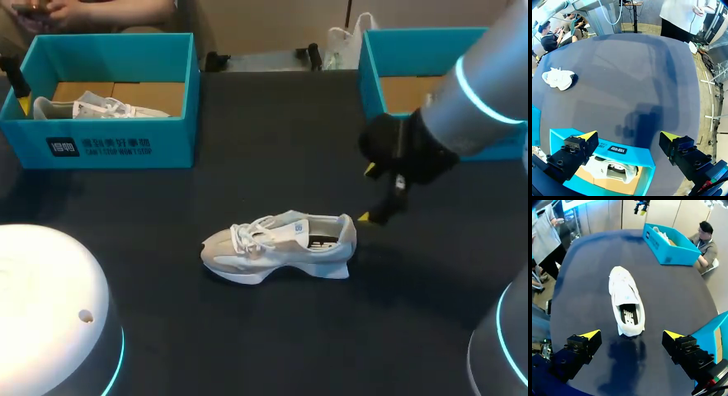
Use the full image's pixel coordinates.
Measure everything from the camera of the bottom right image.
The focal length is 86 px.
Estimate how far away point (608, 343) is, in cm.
27.7
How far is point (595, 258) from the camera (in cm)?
44.0
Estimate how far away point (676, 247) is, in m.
0.334
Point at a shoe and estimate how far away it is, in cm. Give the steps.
Location: (626, 298)
Opposite edges: (612, 304), (640, 297)
Size in pixels = √((640 − 612)² + (304 − 297)²) = 29 px
Actual size ≈ 8.7 cm
Depth = focal length × actual size ÷ size in pixels = 86 × 8.7 ÷ 29 = 25.8 cm
